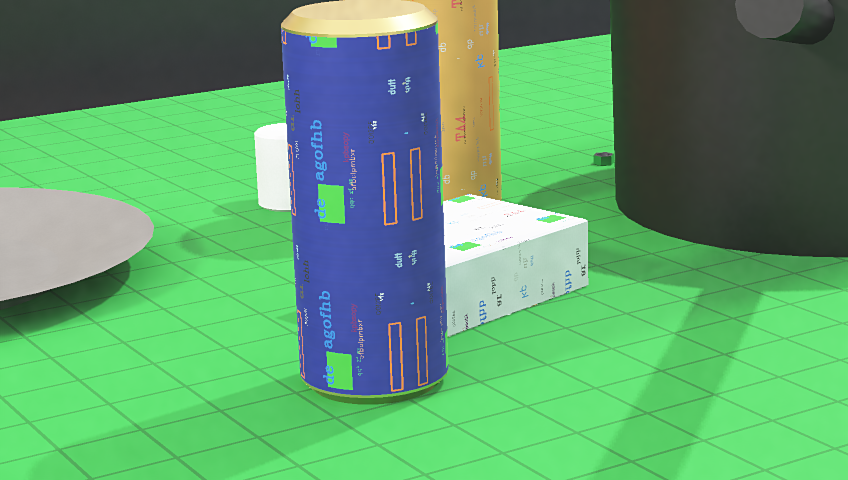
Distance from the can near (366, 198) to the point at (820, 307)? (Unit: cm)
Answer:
21.1
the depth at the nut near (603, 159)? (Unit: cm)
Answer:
93.7
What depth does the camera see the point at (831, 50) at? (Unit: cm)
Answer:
74.3
